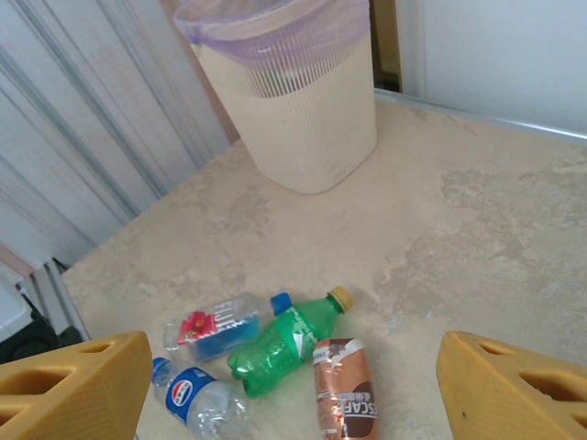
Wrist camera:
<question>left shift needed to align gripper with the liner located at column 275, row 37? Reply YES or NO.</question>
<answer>YES</answer>
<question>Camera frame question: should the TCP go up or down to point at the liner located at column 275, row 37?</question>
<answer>Up</answer>
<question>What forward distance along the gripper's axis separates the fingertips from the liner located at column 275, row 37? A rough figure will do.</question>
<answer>40 centimeters</answer>
